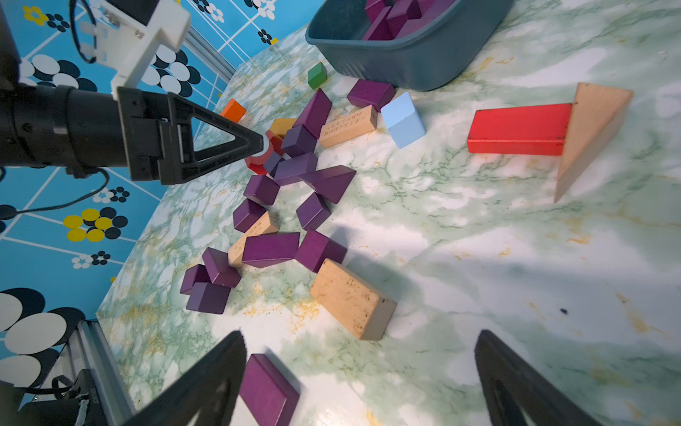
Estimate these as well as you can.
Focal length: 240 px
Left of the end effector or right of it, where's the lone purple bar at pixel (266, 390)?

left

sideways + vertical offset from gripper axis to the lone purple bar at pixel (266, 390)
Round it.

left 7 cm, down 12 cm

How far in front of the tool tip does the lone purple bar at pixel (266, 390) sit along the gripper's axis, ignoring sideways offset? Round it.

4 cm

